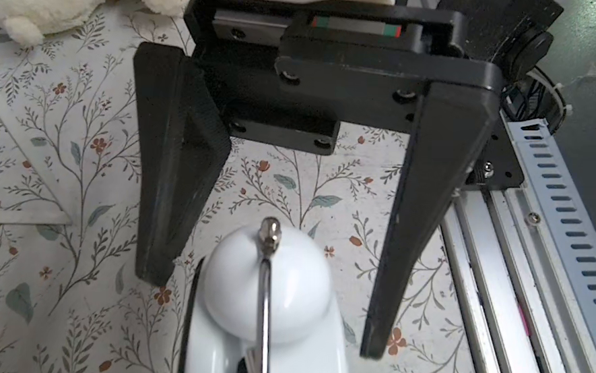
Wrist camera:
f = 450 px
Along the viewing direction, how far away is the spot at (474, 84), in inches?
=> about 5.1 inches
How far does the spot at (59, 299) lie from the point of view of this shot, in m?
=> about 0.358 metres
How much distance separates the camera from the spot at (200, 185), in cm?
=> about 16.6 centimetres
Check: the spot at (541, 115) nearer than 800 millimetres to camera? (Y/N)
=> Y
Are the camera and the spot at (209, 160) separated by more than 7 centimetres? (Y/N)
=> Y
